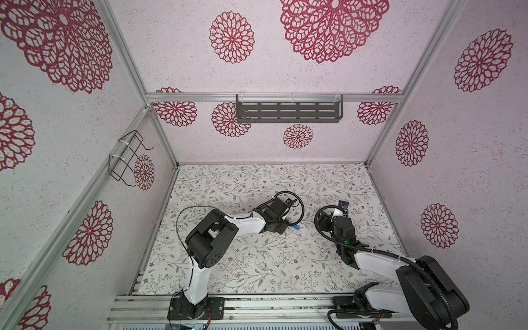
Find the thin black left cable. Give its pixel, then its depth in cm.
(186, 211), 102.9 cm
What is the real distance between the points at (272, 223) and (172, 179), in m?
0.770
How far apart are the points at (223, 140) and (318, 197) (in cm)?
61.5
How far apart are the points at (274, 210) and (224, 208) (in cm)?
36.5
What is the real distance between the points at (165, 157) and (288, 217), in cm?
78.4
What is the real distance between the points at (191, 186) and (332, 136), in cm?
83.7
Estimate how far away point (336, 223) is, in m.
0.696
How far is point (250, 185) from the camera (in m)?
1.134
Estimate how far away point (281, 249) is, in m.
0.906
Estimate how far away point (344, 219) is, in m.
0.703
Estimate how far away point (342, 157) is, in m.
1.270
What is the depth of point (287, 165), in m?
1.238
